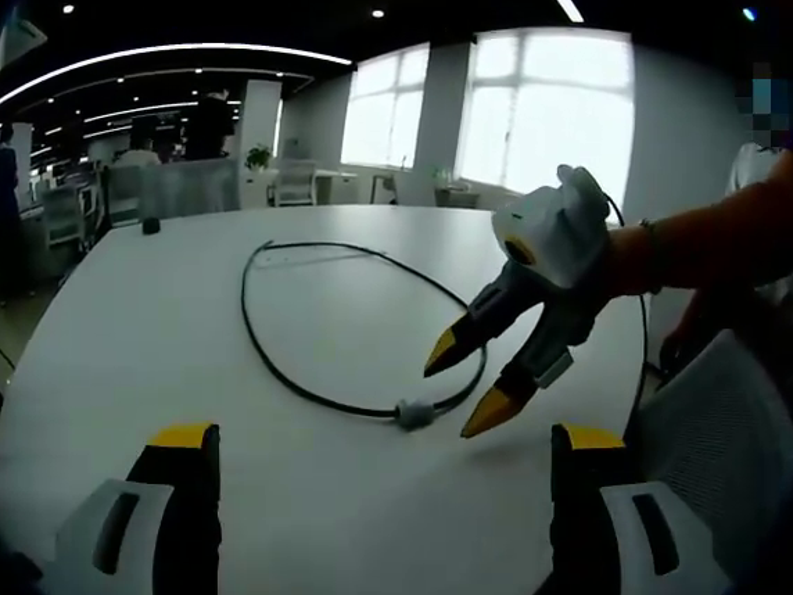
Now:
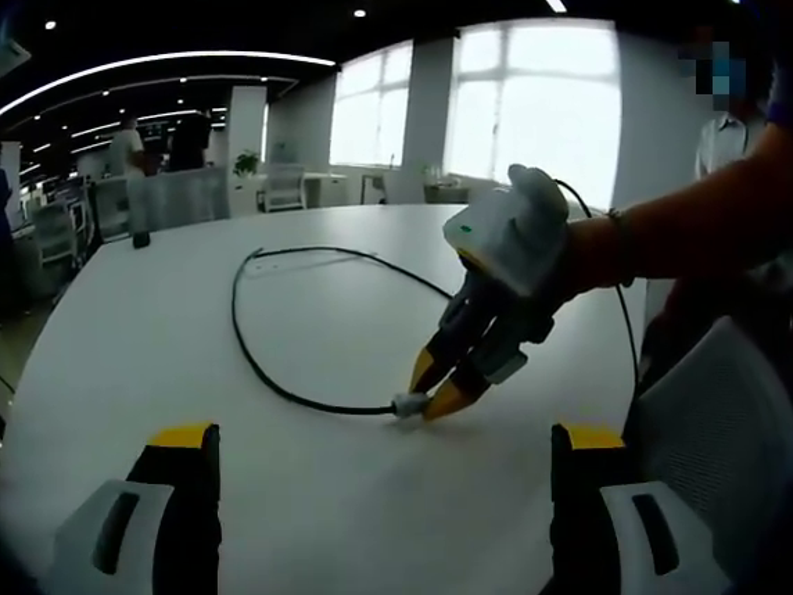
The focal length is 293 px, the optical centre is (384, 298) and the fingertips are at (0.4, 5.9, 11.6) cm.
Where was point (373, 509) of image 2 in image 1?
[381, 509]
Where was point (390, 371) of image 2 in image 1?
[400, 370]
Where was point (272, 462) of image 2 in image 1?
[279, 457]
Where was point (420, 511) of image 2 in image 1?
[428, 511]
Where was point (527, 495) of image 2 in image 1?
[533, 498]
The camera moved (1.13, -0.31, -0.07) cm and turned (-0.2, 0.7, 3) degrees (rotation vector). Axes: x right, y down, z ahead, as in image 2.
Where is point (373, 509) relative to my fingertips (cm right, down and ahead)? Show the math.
Same point in image 1: (381, 509)
Lens distortion: too large to triangulate
Depth ~ 16.4 cm
Right of the camera ~ -0.7 cm
Down from the camera ~ 14.6 cm
From the fingertips = (right, down, depth) - fingertips = (-0.7, 14.6, 16.4) - (0.4, 5.9, 11.6) = (-1.1, 8.7, 4.8) cm
Between the fingers? no
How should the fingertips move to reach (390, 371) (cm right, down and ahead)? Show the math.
Same point in image 1: (400, 370)
Lens distortion: too large to triangulate
Depth ~ 30.6 cm
Right of the camera = (x - centre x) * depth / focal length = (390 - 384) * 30.6 / 293 = 0.6 cm
Down from the camera = (y - centre y) * depth / focal length = (371 - 298) * 30.6 / 293 = 7.6 cm
From the fingertips = (right, down, depth) - fingertips = (0.6, 7.6, 30.6) - (0.4, 5.9, 11.6) = (0.2, 1.7, 19.0) cm
Between the fingers? no
